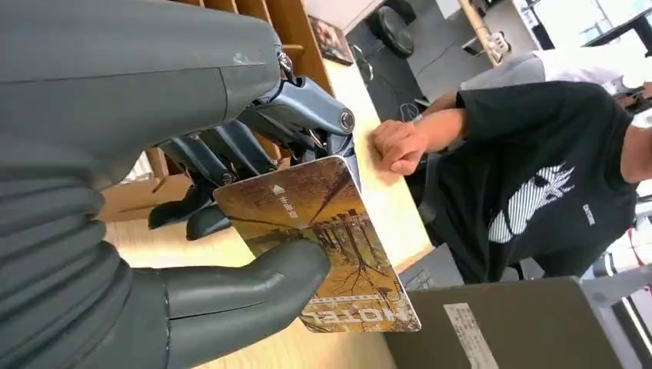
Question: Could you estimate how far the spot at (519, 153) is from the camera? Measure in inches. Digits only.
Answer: 25.0

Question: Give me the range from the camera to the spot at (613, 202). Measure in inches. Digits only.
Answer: 24.5

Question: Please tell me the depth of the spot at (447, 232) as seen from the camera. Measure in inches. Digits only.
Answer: 27.7

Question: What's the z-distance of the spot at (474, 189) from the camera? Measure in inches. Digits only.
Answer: 26.6

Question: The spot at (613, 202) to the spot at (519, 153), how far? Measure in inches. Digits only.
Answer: 7.9

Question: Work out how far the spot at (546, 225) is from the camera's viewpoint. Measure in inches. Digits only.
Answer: 25.5

